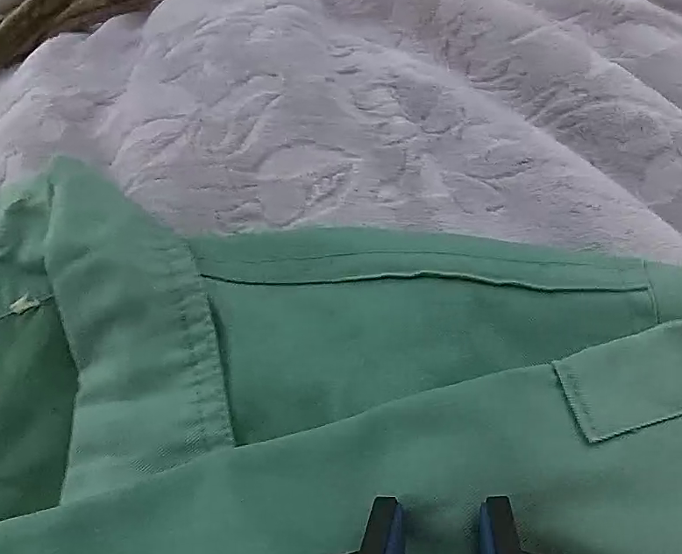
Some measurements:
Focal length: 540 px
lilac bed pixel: 437,67
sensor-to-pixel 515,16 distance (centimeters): 25.1
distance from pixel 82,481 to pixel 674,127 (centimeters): 25.3
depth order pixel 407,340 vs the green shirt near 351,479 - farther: pixel 407,340
